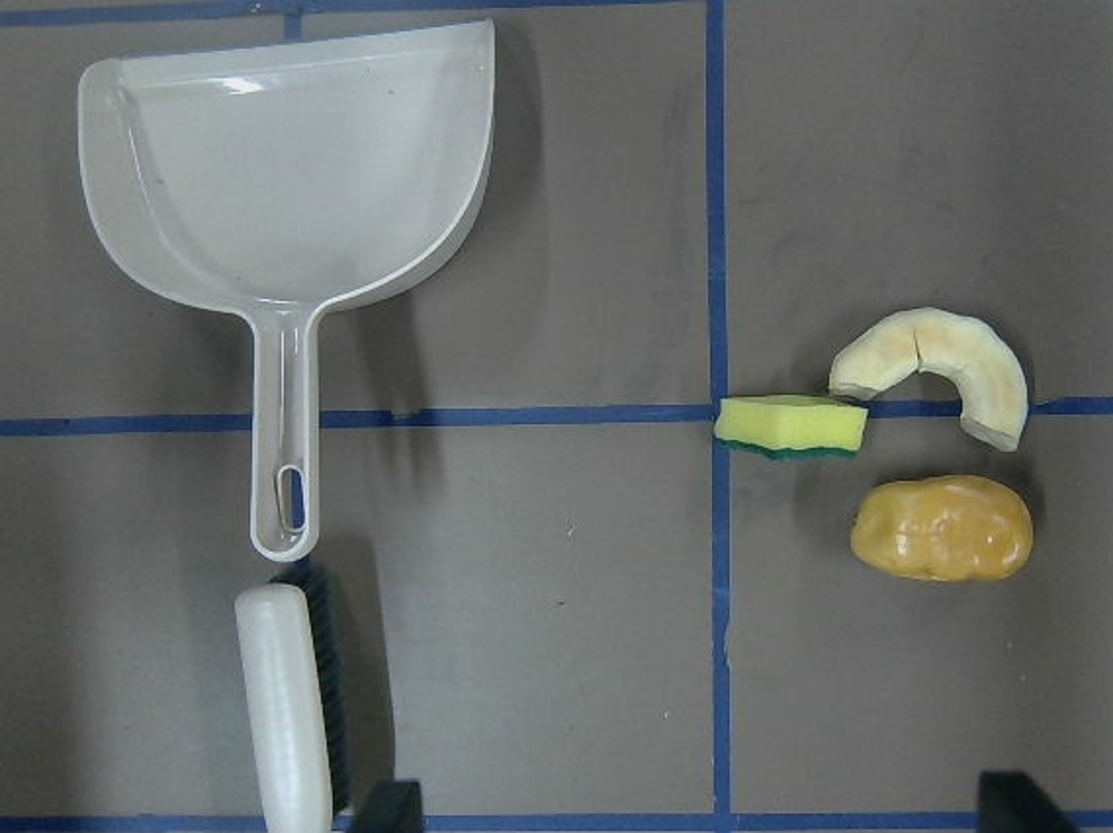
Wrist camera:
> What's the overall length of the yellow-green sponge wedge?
8.2 centimeters
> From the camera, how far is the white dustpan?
52.3 centimeters
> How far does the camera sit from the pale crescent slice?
49.7 centimeters
